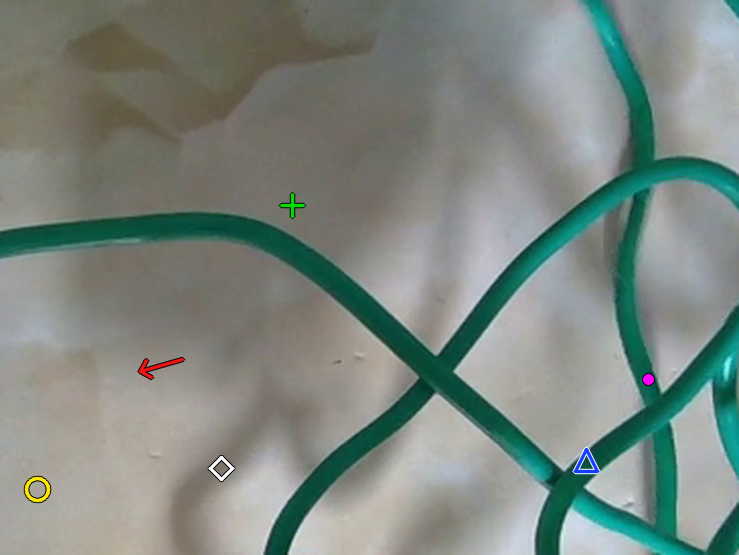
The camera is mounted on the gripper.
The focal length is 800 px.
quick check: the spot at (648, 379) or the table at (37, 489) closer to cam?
Of the spot at (648, 379) and the table at (37, 489), nearest the camera position is the table at (37, 489).

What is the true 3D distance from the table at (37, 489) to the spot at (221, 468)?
The 3D distance between the table at (37, 489) and the spot at (221, 468) comes to 25mm.

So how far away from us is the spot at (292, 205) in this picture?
The spot at (292, 205) appears at a camera distance of 120mm.

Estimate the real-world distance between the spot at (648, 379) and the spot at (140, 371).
From the spot at (648, 379) to the spot at (140, 371) it is 80mm.

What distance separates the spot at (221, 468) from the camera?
The distance between the camera and the spot at (221, 468) comes out to 110mm.

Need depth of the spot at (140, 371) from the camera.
The spot at (140, 371) is at a depth of 108mm.

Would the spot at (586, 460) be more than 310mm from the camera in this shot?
No

